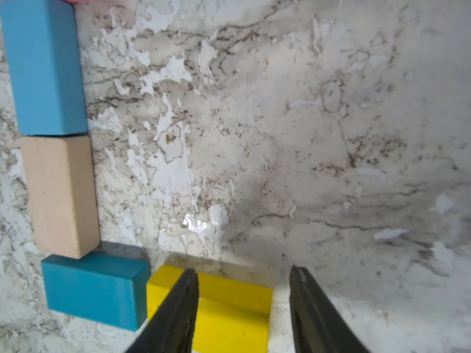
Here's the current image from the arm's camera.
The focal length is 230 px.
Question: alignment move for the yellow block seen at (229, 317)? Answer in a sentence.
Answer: Along its own axes, the gripper should go toward the yellow block seen at (229, 317) by 0.5 centimetres left and 1.6 centimetres down.

